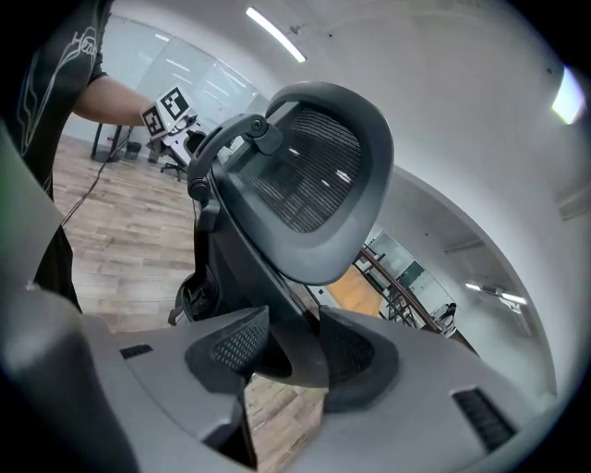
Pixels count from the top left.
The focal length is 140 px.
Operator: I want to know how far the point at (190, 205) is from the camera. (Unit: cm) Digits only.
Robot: 182.6
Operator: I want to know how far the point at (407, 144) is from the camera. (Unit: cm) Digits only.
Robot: 143.8
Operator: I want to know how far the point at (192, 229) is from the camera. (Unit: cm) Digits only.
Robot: 151.4
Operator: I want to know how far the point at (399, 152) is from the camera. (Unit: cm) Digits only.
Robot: 150.2
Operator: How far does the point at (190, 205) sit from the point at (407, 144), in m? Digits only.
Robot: 3.329
